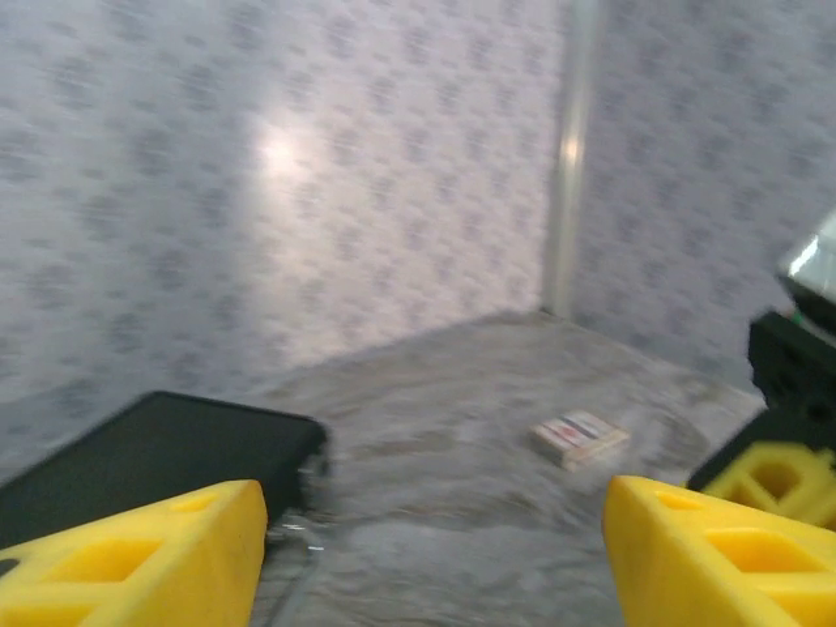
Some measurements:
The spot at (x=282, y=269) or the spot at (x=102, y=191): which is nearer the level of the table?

The spot at (x=282, y=269).

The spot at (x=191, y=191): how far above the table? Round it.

25cm.

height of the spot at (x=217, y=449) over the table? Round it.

6cm.

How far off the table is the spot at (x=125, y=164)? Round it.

28cm.

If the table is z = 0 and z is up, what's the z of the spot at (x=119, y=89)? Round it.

35cm.

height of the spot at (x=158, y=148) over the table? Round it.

30cm.

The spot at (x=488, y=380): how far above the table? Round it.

0cm.

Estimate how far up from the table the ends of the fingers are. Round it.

26cm.

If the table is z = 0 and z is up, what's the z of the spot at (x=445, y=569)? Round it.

0cm.

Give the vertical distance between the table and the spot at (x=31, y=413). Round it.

3cm.

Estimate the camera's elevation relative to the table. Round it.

33cm.

